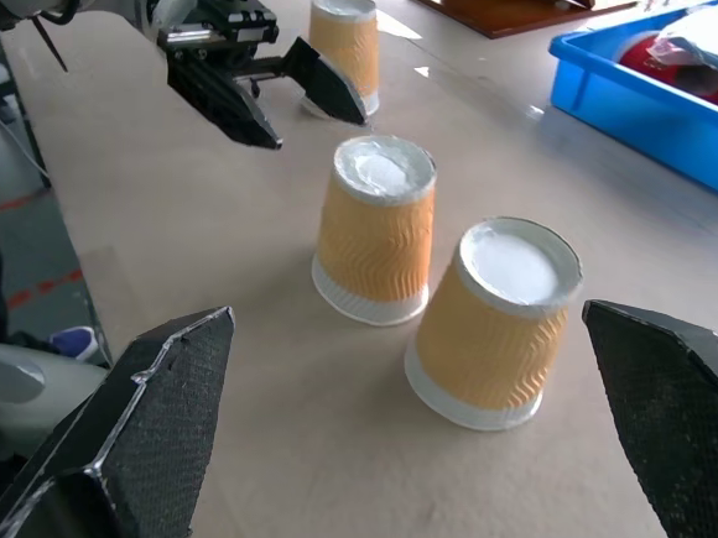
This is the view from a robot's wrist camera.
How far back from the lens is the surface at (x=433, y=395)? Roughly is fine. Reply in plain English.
The surface at (x=433, y=395) appears at a camera distance of 24 centimetres.
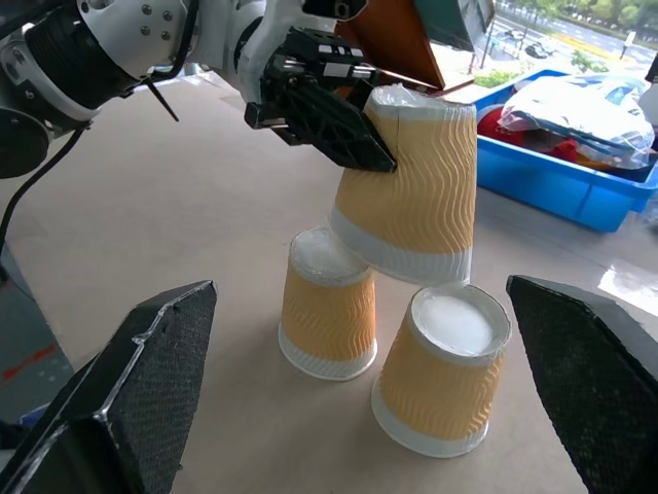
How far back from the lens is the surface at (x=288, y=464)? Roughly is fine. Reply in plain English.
The surface at (x=288, y=464) appears at a camera distance of 23 centimetres.
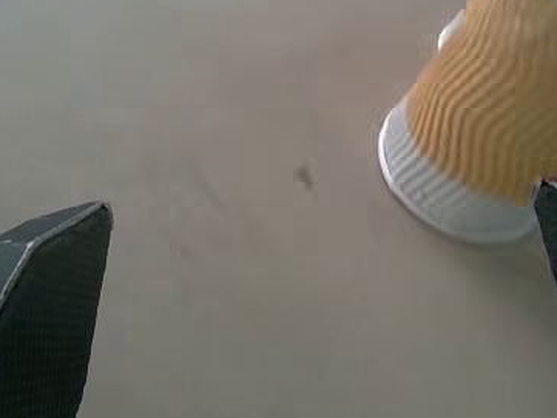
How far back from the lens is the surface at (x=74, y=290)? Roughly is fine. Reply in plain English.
The surface at (x=74, y=290) appears at a camera distance of 9 centimetres.
